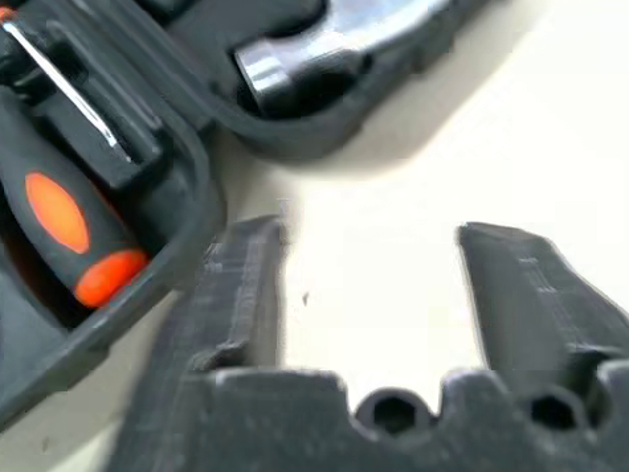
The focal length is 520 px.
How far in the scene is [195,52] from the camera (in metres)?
0.175

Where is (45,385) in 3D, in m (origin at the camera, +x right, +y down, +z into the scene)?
(-0.074, 0.041, 0.147)

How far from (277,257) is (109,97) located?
0.371ft

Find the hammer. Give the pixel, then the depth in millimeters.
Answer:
(356, 19), 165 millimeters

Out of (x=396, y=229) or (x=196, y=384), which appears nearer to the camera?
(x=196, y=384)

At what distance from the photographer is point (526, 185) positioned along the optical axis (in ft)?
0.519

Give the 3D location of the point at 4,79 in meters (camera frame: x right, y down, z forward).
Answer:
(-0.107, -0.054, 0.183)

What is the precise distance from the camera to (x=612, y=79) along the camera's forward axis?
6.41 inches

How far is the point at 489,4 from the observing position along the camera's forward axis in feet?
0.594

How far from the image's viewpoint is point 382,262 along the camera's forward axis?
16.1 centimetres

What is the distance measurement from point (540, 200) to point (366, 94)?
63 millimetres

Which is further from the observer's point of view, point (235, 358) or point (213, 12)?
point (213, 12)

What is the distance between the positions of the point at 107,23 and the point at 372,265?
4.75 inches

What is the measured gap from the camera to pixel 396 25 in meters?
0.162

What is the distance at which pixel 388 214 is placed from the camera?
165mm

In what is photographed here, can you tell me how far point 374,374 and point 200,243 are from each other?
0.062 m

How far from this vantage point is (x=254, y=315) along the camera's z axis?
0.070 meters

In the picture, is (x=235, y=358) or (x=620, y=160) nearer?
(x=235, y=358)
